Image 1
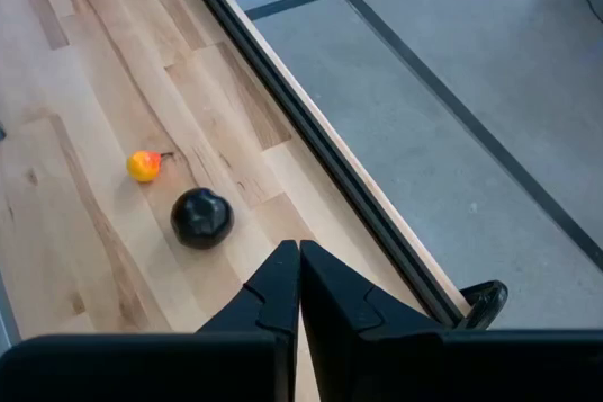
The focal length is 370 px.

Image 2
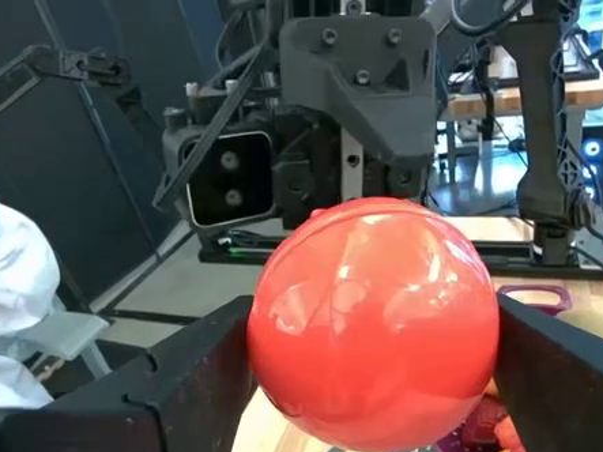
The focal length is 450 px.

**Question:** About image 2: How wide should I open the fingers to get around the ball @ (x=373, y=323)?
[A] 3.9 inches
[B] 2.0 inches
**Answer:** B

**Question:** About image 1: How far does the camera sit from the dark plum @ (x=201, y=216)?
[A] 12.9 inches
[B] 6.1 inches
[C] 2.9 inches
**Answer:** A

